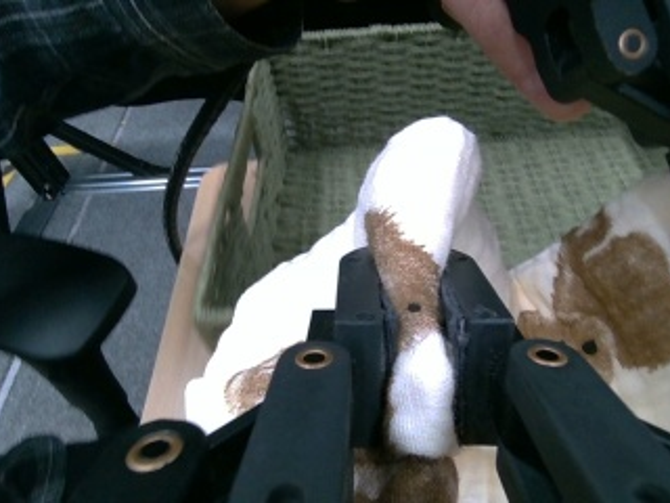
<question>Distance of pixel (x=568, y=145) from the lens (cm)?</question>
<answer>42.2 cm.</answer>
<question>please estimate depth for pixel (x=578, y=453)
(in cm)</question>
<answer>4.9 cm.</answer>
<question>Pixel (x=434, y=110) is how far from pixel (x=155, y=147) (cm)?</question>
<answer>133.0 cm.</answer>
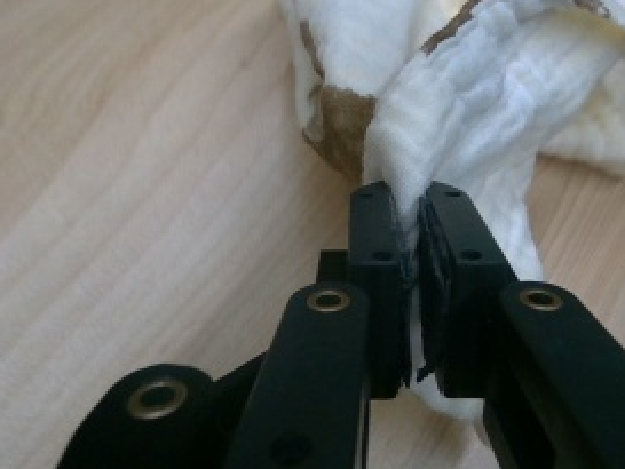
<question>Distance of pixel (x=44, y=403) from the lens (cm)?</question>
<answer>13.0 cm.</answer>
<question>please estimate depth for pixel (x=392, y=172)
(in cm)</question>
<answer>9.9 cm.</answer>
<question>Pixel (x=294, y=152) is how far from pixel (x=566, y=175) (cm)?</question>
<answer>9.8 cm.</answer>
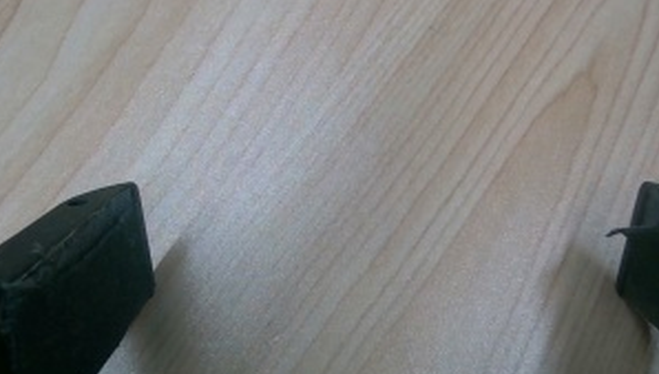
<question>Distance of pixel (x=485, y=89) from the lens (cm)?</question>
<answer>11.1 cm.</answer>
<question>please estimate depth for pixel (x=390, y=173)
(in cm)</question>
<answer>10.3 cm.</answer>
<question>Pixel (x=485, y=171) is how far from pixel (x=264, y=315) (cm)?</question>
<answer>5.5 cm.</answer>
